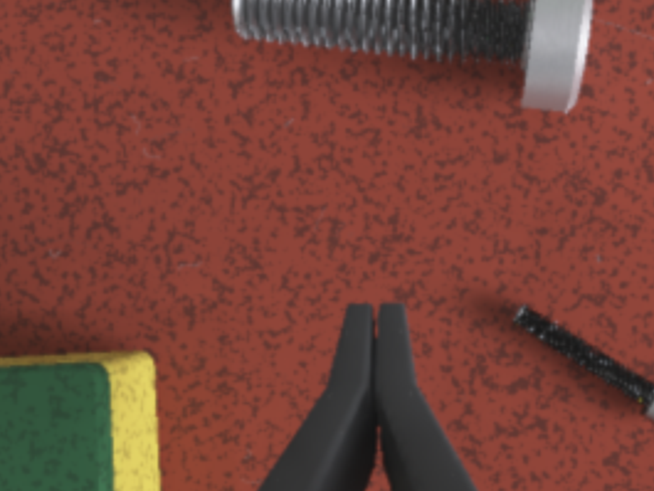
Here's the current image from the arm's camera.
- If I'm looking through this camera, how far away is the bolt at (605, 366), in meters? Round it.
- 0.19 m
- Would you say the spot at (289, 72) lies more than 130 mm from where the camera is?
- yes
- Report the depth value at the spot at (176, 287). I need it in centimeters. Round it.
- 21 cm
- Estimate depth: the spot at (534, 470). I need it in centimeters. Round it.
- 20 cm
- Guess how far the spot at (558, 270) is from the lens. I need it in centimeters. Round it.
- 20 cm
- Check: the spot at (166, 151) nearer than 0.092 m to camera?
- no
